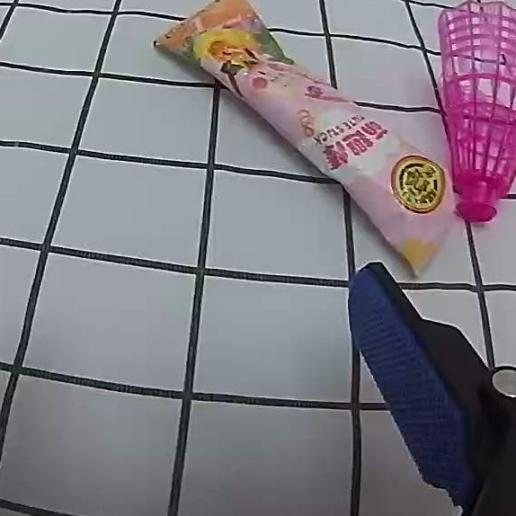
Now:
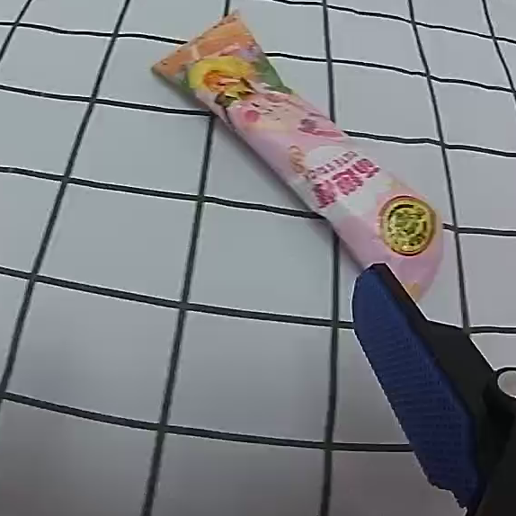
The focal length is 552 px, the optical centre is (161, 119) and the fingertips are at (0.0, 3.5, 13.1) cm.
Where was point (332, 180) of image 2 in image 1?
[342, 141]
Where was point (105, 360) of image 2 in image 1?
[123, 331]
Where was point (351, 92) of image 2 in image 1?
[351, 64]
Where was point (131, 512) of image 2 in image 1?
[160, 486]
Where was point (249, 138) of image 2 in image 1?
[257, 105]
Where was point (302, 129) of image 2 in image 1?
[309, 95]
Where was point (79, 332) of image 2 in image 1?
[95, 303]
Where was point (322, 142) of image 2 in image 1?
[329, 106]
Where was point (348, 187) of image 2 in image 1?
[358, 148]
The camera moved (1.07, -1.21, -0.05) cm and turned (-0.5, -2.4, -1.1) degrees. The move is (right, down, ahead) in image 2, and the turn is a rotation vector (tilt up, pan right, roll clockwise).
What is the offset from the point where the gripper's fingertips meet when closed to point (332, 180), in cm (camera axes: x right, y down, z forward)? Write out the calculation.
Match in image 1: (342, 141)
Lens distortion: small
Corrected for the turn = (342, 141) rotated by (0.5, 2.4, 1.1) degrees = (367, 140)
Shift in y = 140 − 180 = -40 px
Pixels from centre = 140 − 119 = 21 px
Depth = (focal length × move down − pixels from centre × move ahead) / shift = (552 × (-1.21) − 21 × (-0.05)) / (-40) = (-667.92 − (-1.05)) / (-40) = -666.87 / (-40) = 16.7 cm
Right of the camera ≈ 5.4 cm
Down from the camera ≈ 1.9 cm
From the fingertips = (right, down, depth) − fingertips = (5.4, 1.9, 16.7) − (0.0, 3.5, 13.1) = (5.4, -1.6, 3.6) cm
Between the fingers? no
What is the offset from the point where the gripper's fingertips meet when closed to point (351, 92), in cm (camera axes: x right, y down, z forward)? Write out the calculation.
Match in image 1: (351, 64)
Lens distortion: small
Corrected for the turn = (351, 64) rotated by (0.5, 2.4, 1.1) degrees = (379, 62)
Shift in y = 62 − 92 = -30 px
Pixels from centre = 62 − 119 = -57 px
Depth = (focal length × move down − pixels from centre × move ahead) / shift = (552 × (-1.21) − (-57) × (-0.05)) / (-30) = (-667.92 − 2.85) / (-30) = -670.77 / (-30) = 22.4 cm
Right of the camera ≈ 8.1 cm
Down from the camera ≈ -1.2 cm
From the fingertips = (right, down, depth) − fingertips = (8.1, -1.2, 22.4) − (0.0, 3.5, 13.1) = (8.1, -4.7, 9.3) cm
Between the fingers? no
